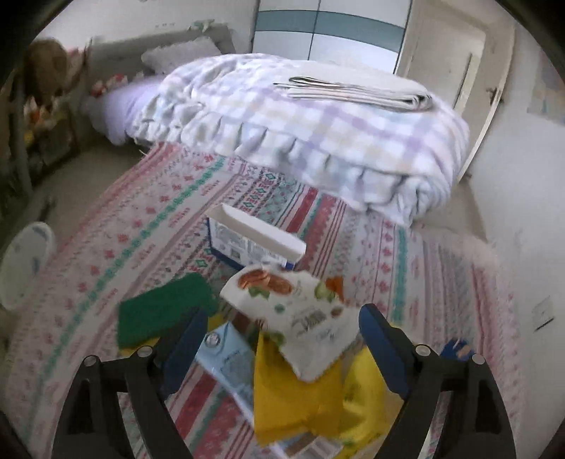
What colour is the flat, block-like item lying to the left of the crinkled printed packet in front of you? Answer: Dark green
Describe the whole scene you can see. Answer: You are in a bedroom, with your black gripper fingers over a pile of packets and small boxes on a striped, patterned cloth. Behind the pile is a bed with a checked cover and a folded blanket on top. A door stands open at the back right, and a pale wall runs along the right side.
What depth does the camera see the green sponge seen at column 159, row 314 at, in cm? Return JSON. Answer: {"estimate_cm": 13.2}
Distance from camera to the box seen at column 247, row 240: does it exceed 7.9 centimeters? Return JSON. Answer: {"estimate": true}
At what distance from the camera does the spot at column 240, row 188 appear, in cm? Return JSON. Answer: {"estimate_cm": 30.1}
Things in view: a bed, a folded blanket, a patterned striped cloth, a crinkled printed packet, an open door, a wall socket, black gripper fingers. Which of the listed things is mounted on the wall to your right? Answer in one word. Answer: Socket
